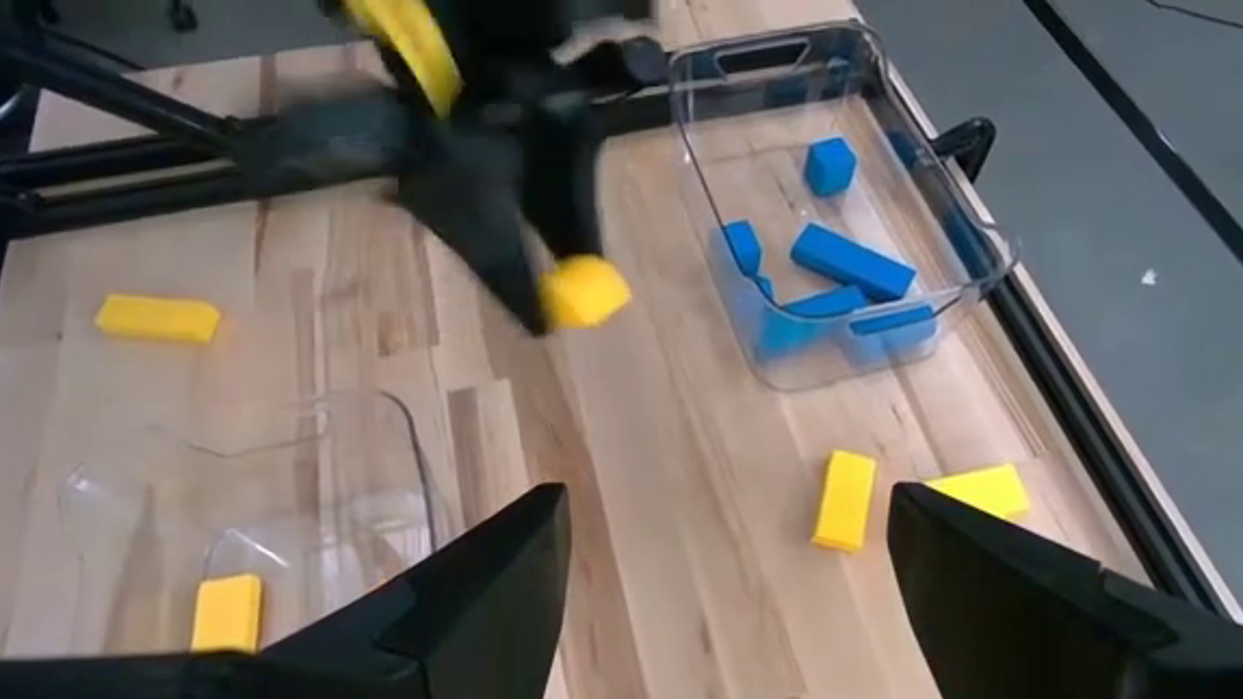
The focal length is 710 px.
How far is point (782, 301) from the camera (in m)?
0.533
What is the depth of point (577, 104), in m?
0.291
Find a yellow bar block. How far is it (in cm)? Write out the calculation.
Pixel: (135, 317)
Endpoints: (98, 313), (217, 323)
Apparent size = √((217 - 98)² + (323 - 313)²) = 119 px
True size ≈ 8.5 cm
Depth = focal length · true size / apparent size = 710 · 8.5 / 119 = 50.7 cm
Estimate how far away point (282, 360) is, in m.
0.498
